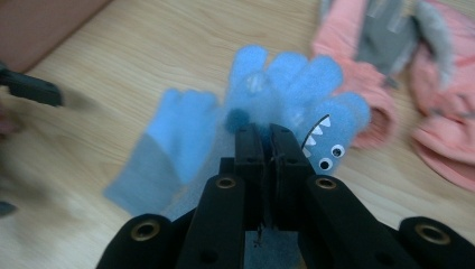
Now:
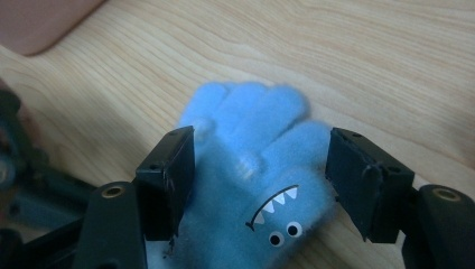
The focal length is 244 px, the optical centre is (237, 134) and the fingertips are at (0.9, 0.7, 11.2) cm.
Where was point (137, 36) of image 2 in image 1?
[103, 62]
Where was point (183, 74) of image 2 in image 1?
[142, 86]
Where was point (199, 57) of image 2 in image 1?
[151, 75]
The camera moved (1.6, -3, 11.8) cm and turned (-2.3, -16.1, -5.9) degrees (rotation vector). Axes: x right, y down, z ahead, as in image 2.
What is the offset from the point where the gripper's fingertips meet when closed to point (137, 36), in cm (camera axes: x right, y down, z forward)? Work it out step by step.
Same point in image 1: (103, 62)
Lens distortion: small
Corrected for the turn = (103, 62) rotated by (2.3, 16.1, 5.9) degrees = (188, 50)
Disparity in x = 188 - 137 = 51 px
Pixels from centre = 188 - 237 = -49 px
Depth = (focal length * move right - pixels from centre * move ahead) / disparity = (244 * 1.6 - (-49) * 11.8) / 51 = (390.4 - (-578.2)) / 51 = 968.6 / 51 = 19.0 cm
Right of the camera = (x - centre x) * depth / focal length = (137 - 237) * 19.0 / 244 = -7.8 cm
Down from the camera = (y - centre y) * depth / focal length = (36 - 134) * 19.0 / 244 = -7.6 cm
Offset = (right, down, depth) - fingertips = (-7.8, -7.6, 19.0) - (0.9, 0.7, 11.2) = (-8.7, -8.3, 7.8) cm
Between the fingers? no
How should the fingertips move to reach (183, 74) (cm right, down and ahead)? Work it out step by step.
Same point in image 1: (142, 86)
Lens distortion: small
Corrected for the turn = (142, 86) rotated by (2.3, 16.1, 5.9) degrees = (220, 73)
Disparity in x = 220 - 183 = 37 px
Pixels from centre = 220 - 237 = -17 px
Depth = (focal length * move right - pixels from centre * move ahead) / disparity = (244 * 1.6 - (-17) * 11.8) / 37 = (390.4 - (-200.6)) / 37 = 591 / 37 = 16.0 cm
Right of the camera = (x - centre x) * depth / focal length = (183 - 237) * 16.0 / 244 = -3.5 cm
Down from the camera = (y - centre y) * depth / focal length = (74 - 134) * 16.0 / 244 = -3.9 cm
Offset = (right, down, depth) - fingertips = (-3.5, -3.9, 16.0) - (0.9, 0.7, 11.2) = (-4.4, -4.6, 4.8) cm
Between the fingers? no
